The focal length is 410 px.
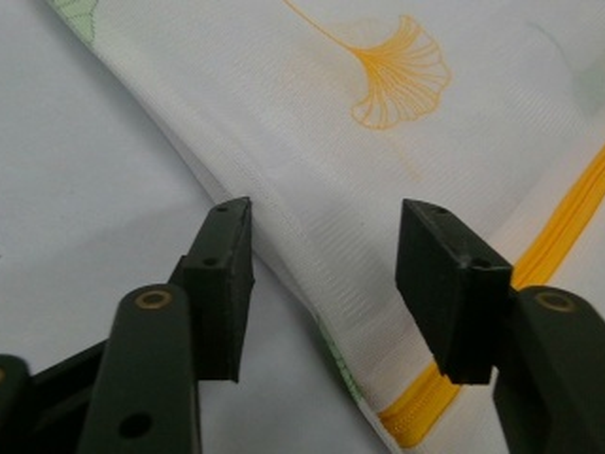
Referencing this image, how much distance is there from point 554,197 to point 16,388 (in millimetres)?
163

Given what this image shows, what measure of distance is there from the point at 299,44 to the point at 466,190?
7.1 cm

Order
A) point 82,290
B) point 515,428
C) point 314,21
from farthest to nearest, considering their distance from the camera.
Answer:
point 314,21 → point 82,290 → point 515,428

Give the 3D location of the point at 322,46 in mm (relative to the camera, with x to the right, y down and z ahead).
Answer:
(6, -59, 135)

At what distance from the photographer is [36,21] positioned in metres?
0.11

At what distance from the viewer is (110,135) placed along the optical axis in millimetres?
109

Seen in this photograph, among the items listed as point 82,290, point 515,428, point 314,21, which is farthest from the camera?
point 314,21

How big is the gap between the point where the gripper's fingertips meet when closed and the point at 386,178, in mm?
26

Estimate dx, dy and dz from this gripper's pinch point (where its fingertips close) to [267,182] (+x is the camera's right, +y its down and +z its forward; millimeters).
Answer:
(-14, -13, -11)

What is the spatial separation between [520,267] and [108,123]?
0.421 ft

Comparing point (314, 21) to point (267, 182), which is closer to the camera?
point (267, 182)

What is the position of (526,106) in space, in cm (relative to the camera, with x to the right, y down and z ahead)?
(8.3, -4.5, 15.5)

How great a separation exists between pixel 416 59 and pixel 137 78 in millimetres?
94

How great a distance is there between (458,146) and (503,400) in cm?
9.3

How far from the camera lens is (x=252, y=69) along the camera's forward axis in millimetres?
127

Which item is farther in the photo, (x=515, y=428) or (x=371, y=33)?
(x=371, y=33)

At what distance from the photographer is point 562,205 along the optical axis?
14.9 cm

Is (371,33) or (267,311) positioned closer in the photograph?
(267,311)

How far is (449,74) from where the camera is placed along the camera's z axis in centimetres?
14.8

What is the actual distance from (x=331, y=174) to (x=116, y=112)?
6.2 centimetres

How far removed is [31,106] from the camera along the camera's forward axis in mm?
105

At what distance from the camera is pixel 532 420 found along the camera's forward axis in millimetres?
63

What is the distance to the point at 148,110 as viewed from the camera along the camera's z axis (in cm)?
11.4

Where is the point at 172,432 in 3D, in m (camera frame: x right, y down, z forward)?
(-0.014, 0.022, 0.044)

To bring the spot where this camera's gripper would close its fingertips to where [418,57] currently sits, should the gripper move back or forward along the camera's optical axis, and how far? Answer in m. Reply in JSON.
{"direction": "forward", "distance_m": 0.034}

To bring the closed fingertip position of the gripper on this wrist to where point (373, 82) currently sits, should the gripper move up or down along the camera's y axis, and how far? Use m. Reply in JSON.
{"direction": "up", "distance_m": 0.050}

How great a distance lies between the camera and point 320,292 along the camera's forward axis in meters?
0.10
